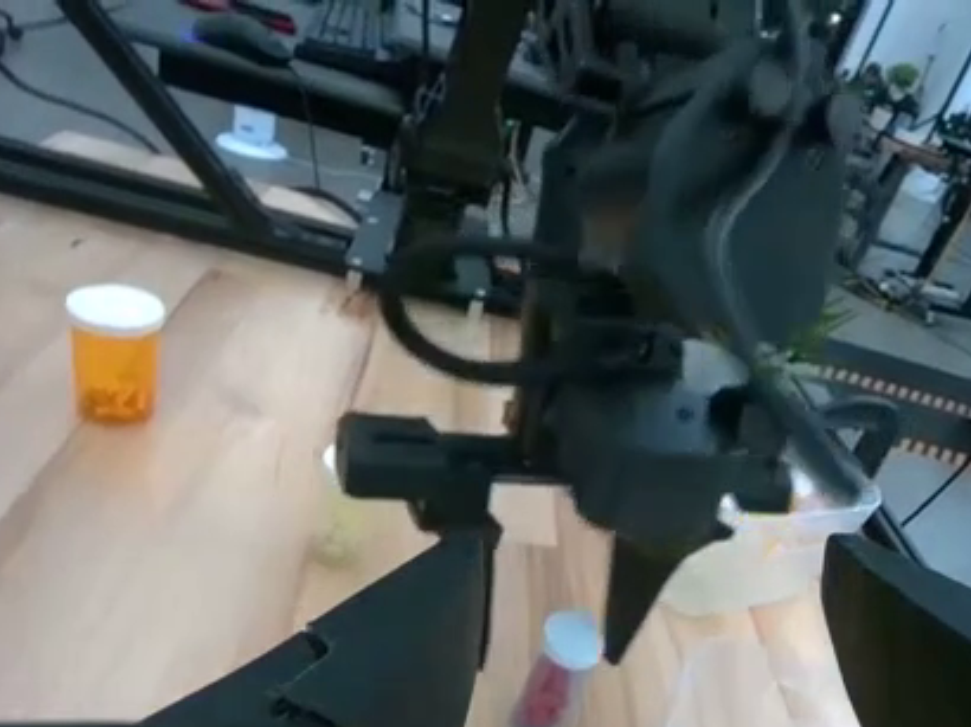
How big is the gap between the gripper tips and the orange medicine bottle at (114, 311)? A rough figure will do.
From the fingertips, the distance to the orange medicine bottle at (114, 311) comes to 15 in.
